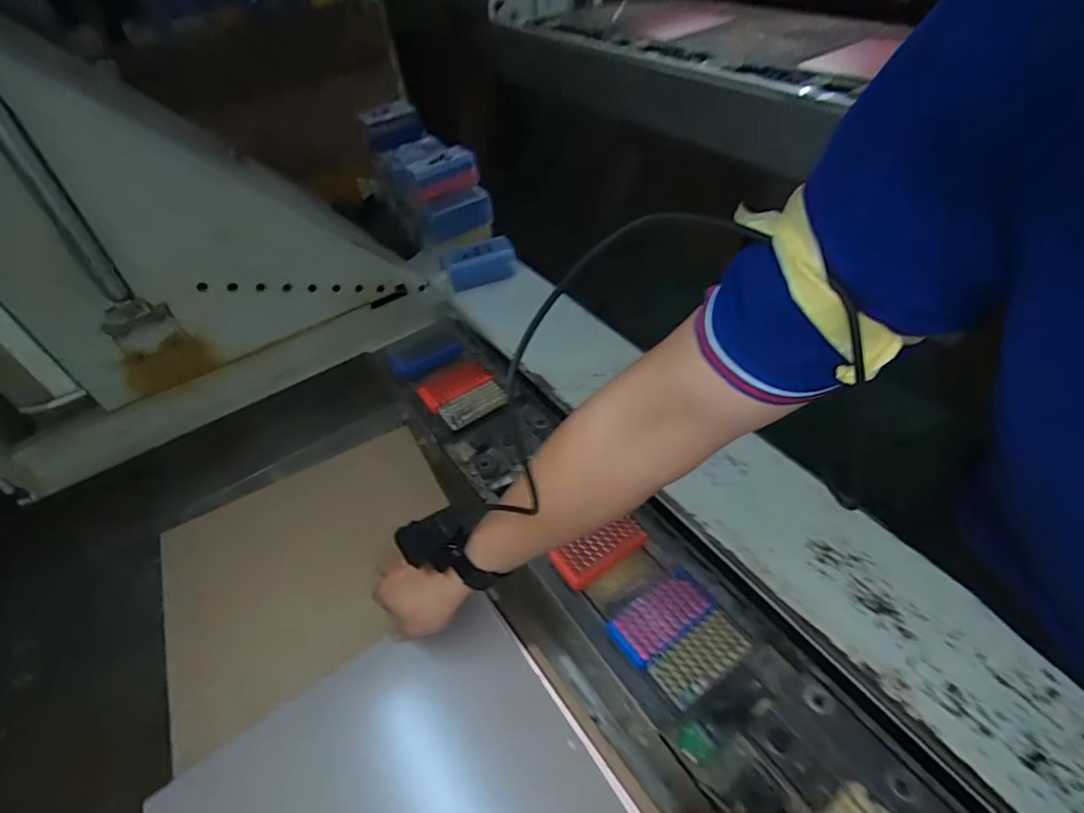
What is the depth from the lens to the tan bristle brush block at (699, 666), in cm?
55.9
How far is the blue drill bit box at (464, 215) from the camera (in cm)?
101.7
